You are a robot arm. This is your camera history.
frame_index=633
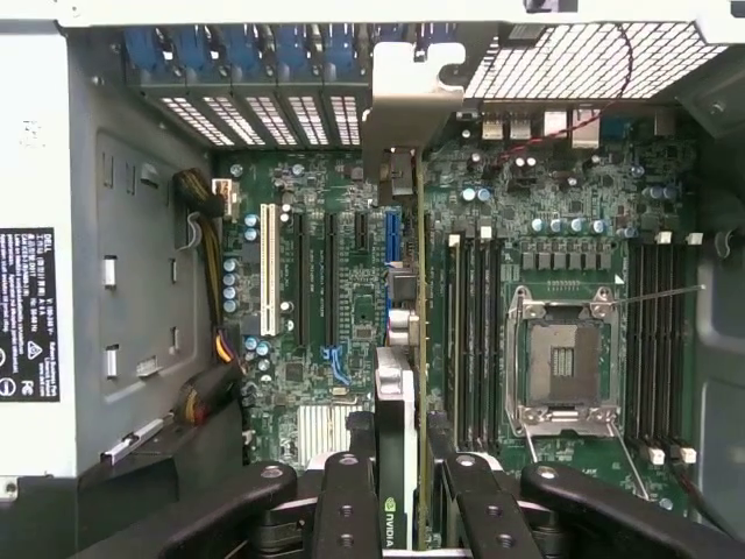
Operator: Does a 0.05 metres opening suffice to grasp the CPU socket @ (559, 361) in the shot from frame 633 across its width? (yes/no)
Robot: No
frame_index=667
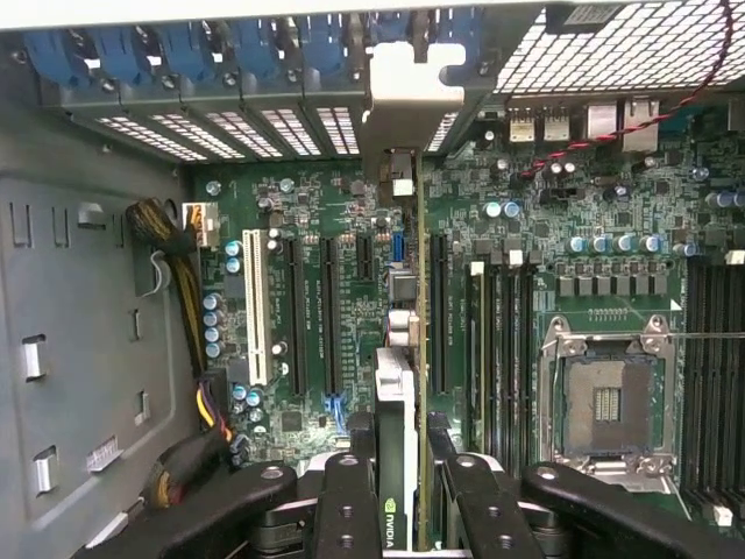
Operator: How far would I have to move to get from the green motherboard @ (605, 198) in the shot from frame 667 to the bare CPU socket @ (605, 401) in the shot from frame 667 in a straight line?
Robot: About 0.116 metres, straight-line.
